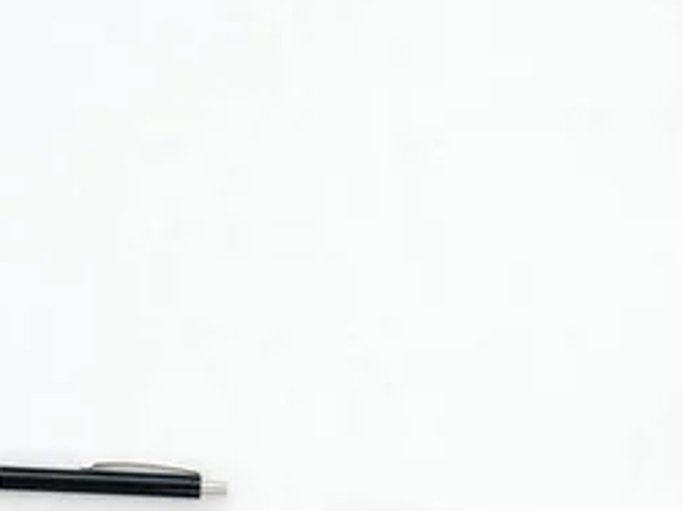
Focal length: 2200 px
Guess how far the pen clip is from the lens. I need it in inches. 32.6 inches
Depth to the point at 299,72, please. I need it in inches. 32.6 inches
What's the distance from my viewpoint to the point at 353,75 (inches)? 32.5 inches
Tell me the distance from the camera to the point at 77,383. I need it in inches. 32.8 inches
